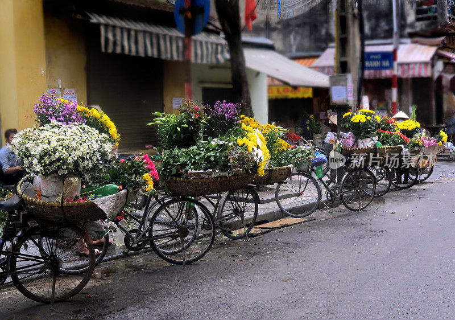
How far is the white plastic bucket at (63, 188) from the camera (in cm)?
448.0
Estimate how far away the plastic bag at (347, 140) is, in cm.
871.9
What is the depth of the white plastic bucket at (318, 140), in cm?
978.9
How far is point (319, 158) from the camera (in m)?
7.801
